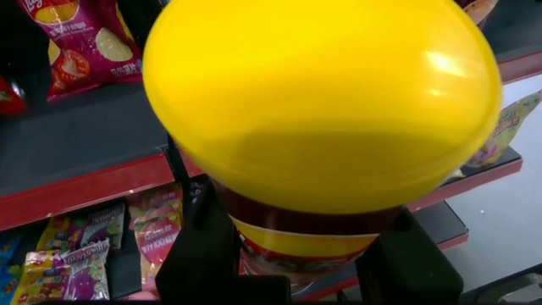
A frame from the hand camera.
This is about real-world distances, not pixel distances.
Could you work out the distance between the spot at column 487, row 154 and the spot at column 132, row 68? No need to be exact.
882mm
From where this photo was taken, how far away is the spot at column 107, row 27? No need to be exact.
412mm
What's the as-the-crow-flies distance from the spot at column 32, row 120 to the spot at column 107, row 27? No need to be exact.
177mm
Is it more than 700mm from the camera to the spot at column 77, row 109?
nope
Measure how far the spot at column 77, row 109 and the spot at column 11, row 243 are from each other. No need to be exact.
582mm
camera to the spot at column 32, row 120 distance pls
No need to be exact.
403mm
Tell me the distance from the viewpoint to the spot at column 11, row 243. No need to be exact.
717mm
